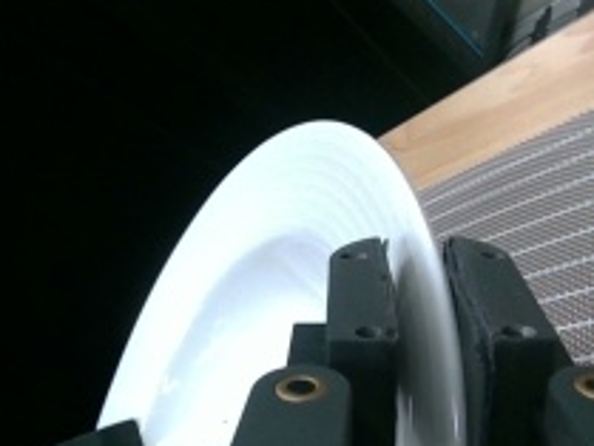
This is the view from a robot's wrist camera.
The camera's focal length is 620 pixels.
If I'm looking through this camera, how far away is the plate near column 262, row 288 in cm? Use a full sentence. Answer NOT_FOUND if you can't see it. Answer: By my estimate, the plate near column 262, row 288 is 20.3 centimetres from the camera.
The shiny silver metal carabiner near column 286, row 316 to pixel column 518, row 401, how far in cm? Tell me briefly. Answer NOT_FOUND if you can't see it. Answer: NOT_FOUND
